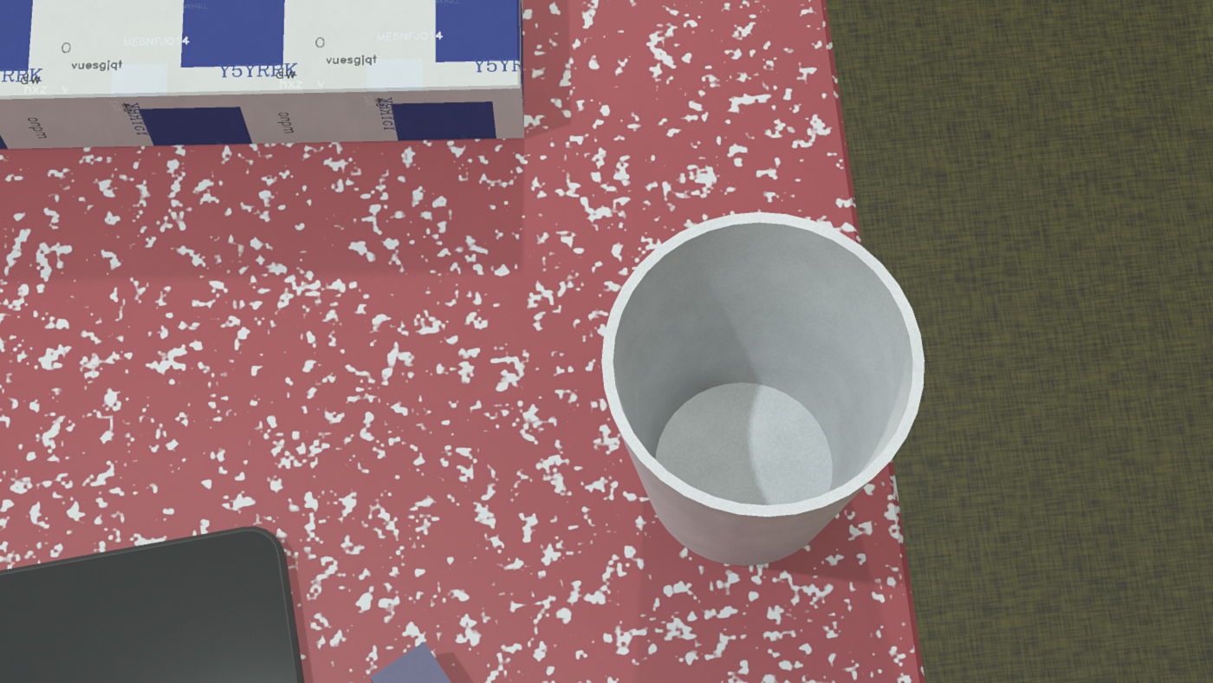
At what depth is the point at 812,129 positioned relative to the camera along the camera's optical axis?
76.1cm

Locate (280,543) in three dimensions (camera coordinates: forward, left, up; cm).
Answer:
(70.8, 9.8, -6.0)

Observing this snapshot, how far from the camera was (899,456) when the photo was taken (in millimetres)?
1692

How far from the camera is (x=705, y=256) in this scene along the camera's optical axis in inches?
25.69

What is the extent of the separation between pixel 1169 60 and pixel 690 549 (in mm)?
1193

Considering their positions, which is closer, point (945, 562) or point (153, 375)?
point (153, 375)

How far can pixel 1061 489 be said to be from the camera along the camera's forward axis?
1684 millimetres

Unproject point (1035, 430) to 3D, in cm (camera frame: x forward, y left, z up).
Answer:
(169.9, -30.8, -6.4)

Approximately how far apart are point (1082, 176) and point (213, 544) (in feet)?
3.858

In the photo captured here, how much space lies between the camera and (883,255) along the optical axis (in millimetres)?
1745

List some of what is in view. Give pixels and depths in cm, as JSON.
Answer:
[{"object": "cup", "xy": [760, 380], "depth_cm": 72.5}]

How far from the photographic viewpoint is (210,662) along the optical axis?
0.694 m

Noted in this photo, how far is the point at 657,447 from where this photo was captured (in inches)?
28.37

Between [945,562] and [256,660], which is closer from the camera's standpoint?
[256,660]

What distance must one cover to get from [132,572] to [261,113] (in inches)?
5.82

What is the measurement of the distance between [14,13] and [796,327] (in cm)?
26.2

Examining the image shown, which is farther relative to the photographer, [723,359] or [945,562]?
[945,562]

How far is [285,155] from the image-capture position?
2.488ft
